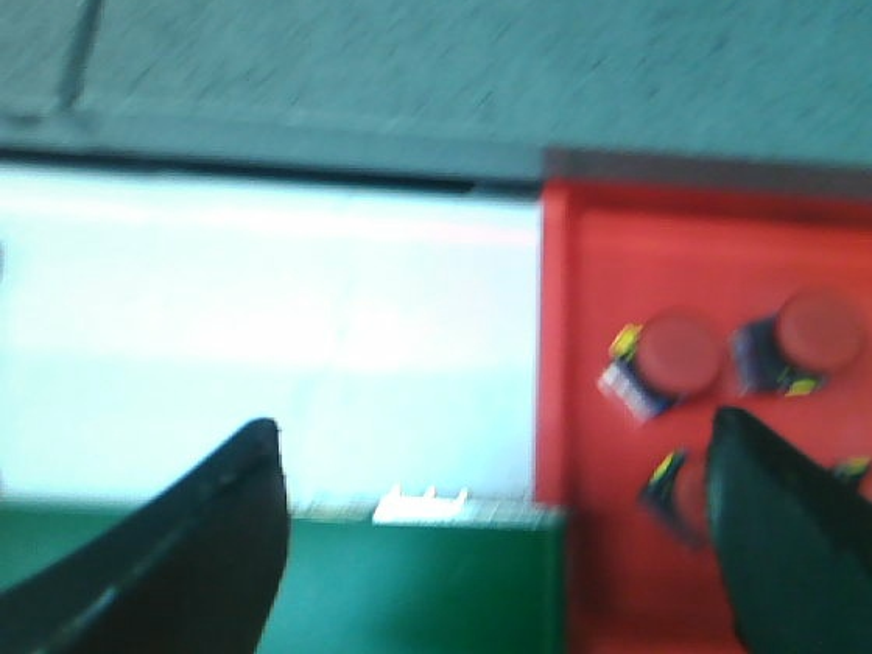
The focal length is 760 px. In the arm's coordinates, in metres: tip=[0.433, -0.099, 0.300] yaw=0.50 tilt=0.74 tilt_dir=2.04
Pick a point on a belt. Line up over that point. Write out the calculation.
Belt: pixel (390, 590)
Going straight down, the gripper lands at: (497, 536)
Offset right in the picture ≈ -0.042 m
Offset up in the picture ≈ -0.019 m
Picture right, in the arm's axes = (cos(yaw), sin(yaw)) = (cos(0.50), sin(0.50)) = (0.878, 0.479)
Picture up, in the arm's axes = (-sin(yaw), cos(yaw)) = (-0.479, 0.878)
Move = offset right × picture right + offset up × picture up = -0.042 × (0.878, 0.479) + (-0.019) × (-0.479, 0.878) = (-0.028, -0.037) m
Goal = tip + move = (0.433, -0.099) + (-0.028, -0.037) = (0.405, -0.136) m
Length of the move = √((-0.028)² + (-0.037)²) = 0.046 m
Lined up before moving (within 0.02 m)? 0.046 ≥ 0.02, so no
